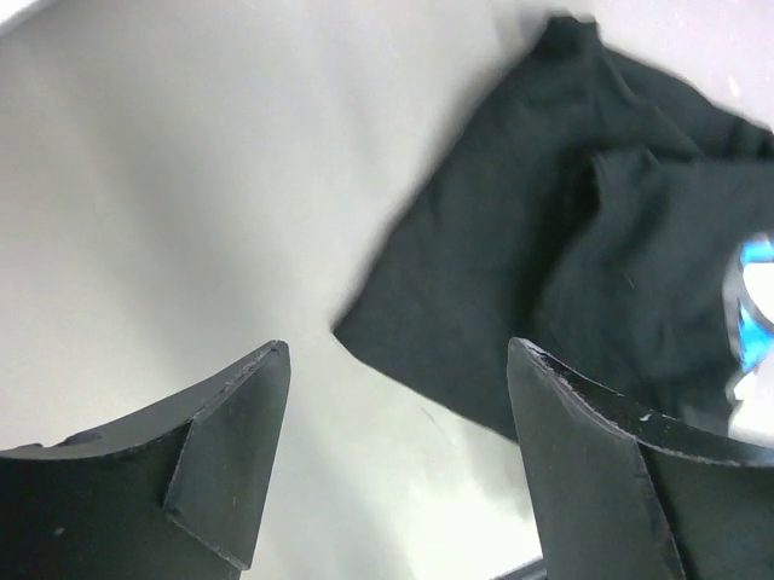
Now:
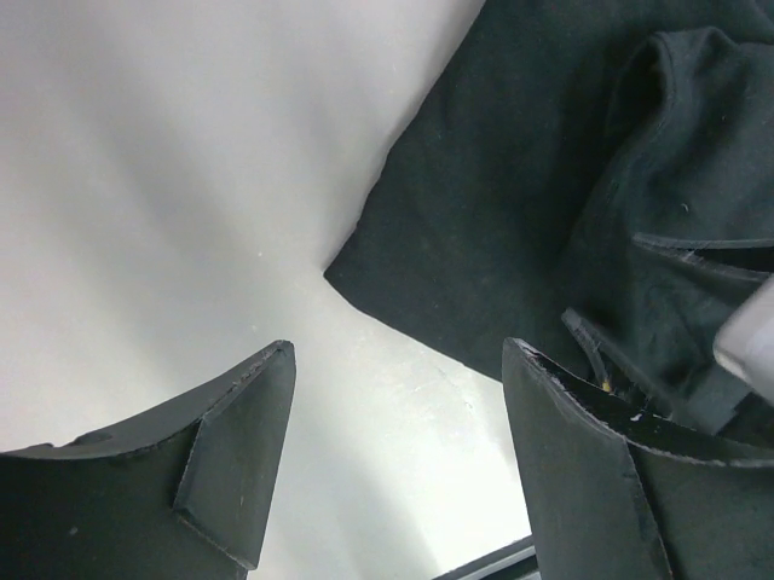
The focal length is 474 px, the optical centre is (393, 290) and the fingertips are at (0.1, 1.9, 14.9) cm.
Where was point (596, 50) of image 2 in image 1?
[553, 160]
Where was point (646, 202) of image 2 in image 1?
[599, 277]
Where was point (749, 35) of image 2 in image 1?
[673, 151]
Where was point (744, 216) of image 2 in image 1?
[680, 292]
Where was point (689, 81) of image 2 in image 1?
[624, 187]
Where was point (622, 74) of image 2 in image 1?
[573, 180]
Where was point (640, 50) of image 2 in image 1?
[584, 164]
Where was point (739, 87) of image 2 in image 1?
[664, 193]
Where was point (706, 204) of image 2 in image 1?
[648, 281]
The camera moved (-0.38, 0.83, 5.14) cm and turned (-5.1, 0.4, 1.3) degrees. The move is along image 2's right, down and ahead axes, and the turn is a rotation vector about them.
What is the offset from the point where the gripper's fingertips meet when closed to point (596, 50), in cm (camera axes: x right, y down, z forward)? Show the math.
In image 1: (553, 160)
Lens distortion: small
Corrected for the turn = (553, 160) rotated by (5.1, -0.4, -1.3) degrees = (550, 110)
Disparity in y = 110 - 50 = 60 px
Pixels from centre = 110 - 290 = -180 px
Depth = (focal length * move down - pixels from centre * move ahead) / disparity = (474 * 0.83 - (-180) * 5.14) / 60 = (393.42 - (-925.2)) / 60 = 1318.62 / 60 = 22.0 cm
Right of the camera ~ 9.6 cm
Down from the camera ~ -11.3 cm
Offset = (right, down, depth) - fingertips = (9.6, -11.3, 22.0) - (0.1, 1.9, 14.9) = (9.5, -13.2, 7.1) cm
Would closing now pinch that exact spot? no
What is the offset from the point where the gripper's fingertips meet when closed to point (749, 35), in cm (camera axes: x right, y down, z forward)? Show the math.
In image 1: (673, 151)
Lens distortion: small
Corrected for the turn = (673, 151) rotated by (5.1, -0.4, -1.3) degrees = (673, 98)
Disparity in x = 673 - 749 = -76 px
Pixels from centre = 673 - 393 = 280 px
Depth = (focal length * move right - pixels from centre * move ahead) / disparity = (474 * (-0.38) - 280 * 5.14) / (-76) = (-180.12 - 1439.2) / (-76) = -1619.32 / (-76) = 21.3 cm
Right of the camera ~ 16.2 cm
Down from the camera ~ -11.6 cm
Offset = (right, down, depth) - fingertips = (16.2, -11.6, 21.3) - (0.1, 1.9, 14.9) = (16.1, -13.5, 6.4) cm
Would closing now pinch that exact spot? no
